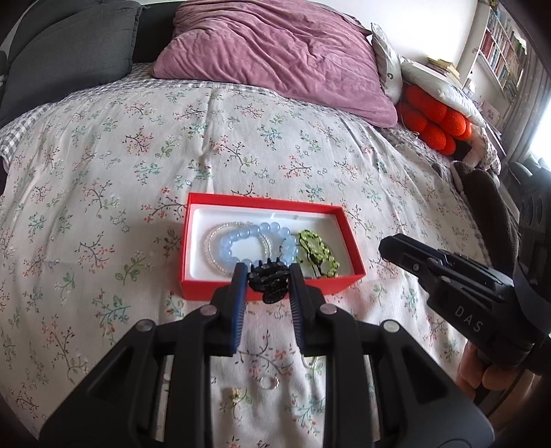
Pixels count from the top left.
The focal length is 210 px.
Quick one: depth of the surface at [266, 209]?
about 23.1 centimeters
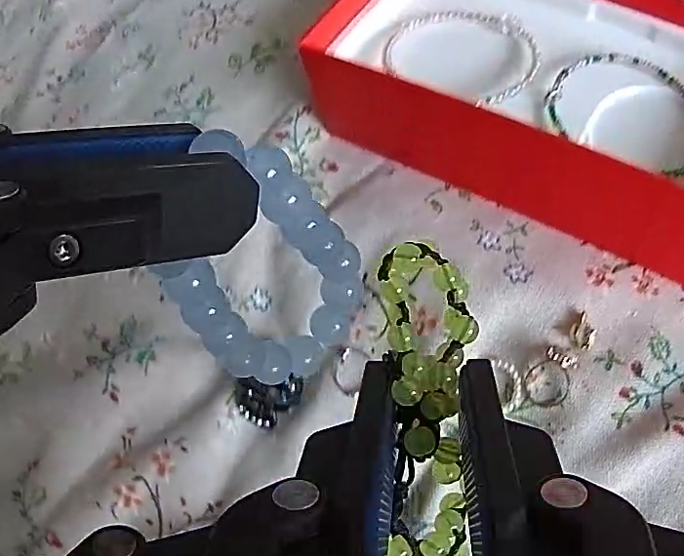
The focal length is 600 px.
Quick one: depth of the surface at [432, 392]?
about 11.1 centimeters
